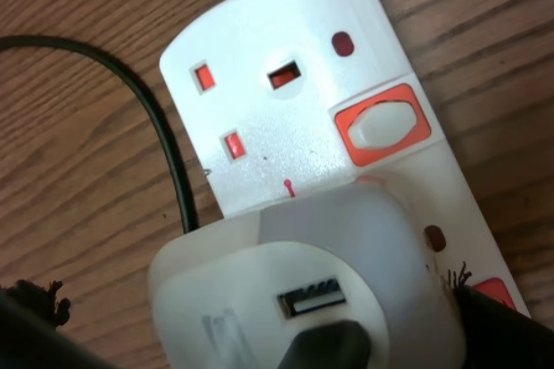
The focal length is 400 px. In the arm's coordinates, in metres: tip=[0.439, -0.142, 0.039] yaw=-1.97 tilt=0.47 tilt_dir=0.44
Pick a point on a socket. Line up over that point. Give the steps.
Socket: pixel (279, 73)
Where the gripper would land: (249, 305)
Error right in the picture ~ 0.000 m
Error up in the picture ~ 0.055 m
Picture right, in the arm's axes = (cos(yaw), sin(yaw)) = (cos(-1.97), sin(-1.97)) = (-0.389, -0.921)
Picture up, in the arm's axes = (-sin(yaw), cos(yaw)) = (0.921, -0.389)
Move = error right * picture right + error up * picture up = 0.000 * (-0.389, -0.921) + 0.055 * (0.921, -0.389) = (0.051, -0.021) m
Goal = tip + move = (0.439, -0.142) + (0.051, -0.021) = (0.490, -0.163) m
Distance to move = sqrt(0.051**2 + (-0.021)**2) = 0.055 m
Lined up before moving (within 0.02 m)? 0.055 >= 0.02, so no
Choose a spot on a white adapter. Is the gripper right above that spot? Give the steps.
White adapter: pixel (290, 277)
Where the gripper would land: (249, 305)
Error right in the picture ~ 0.012 m
Error up in the picture ~ 0.013 m
Picture right, in the arm's axes = (cos(yaw), sin(yaw)) = (cos(-1.97), sin(-1.97)) = (-0.389, -0.921)
Picture up, in the arm's axes = (-sin(yaw), cos(yaw)) = (0.921, -0.389)
Move = error right * picture right + error up * picture up = 0.012 * (-0.389, -0.921) + 0.013 * (0.921, -0.389) = (0.007, -0.016) m
Goal = tip + move = (0.439, -0.142) + (0.007, -0.016) = (0.446, -0.158) m
Distance to move = sqrt(0.007**2 + (-0.016)**2) = 0.017 m
Lined up (within 0.02 m)? 0.017 < 0.02, so yes
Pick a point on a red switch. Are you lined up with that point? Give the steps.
Red switch: pixel (381, 124)
Where the gripper would land: (249, 305)
Error right in the picture ~ 0.027 m
Error up in the picture ~ 0.042 m
Picture right, in the arm's axes = (cos(yaw), sin(yaw)) = (cos(-1.97), sin(-1.97)) = (-0.389, -0.921)
Picture up, in the arm's axes = (-sin(yaw), cos(yaw)) = (0.921, -0.389)
Move = error right * picture right + error up * picture up = 0.027 * (-0.389, -0.921) + 0.042 * (0.921, -0.389) = (0.028, -0.041) m
Goal = tip + move = (0.439, -0.142) + (0.028, -0.041) = (0.467, -0.183) m
Distance to move = sqrt(0.028**2 + (-0.041)**2) = 0.050 m
Lined up (within 0.02 m)? 0.050 >= 0.02, so no
